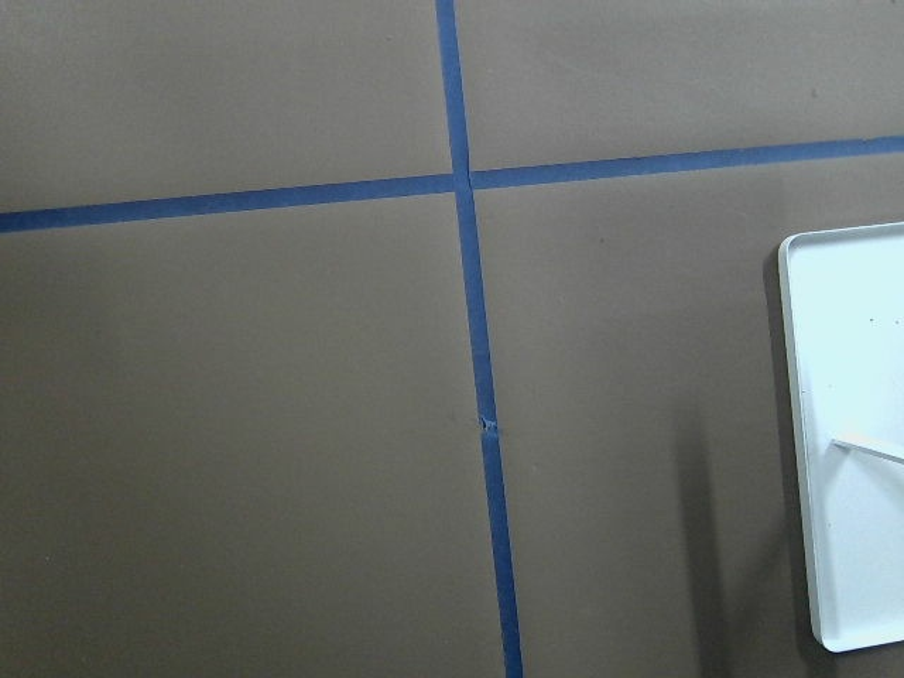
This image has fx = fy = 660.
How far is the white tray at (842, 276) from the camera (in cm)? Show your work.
Real size ≈ 24.3 cm
Edge pixels: (841, 229), (841, 650)
Apparent size = 650 − 229 = 421 px
Distance = focal length × real size / apparent size = 660 × 24.3 / 421 = 38.1 cm
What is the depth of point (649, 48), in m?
0.363
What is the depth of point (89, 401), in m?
0.341
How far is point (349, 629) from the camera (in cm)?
35.7
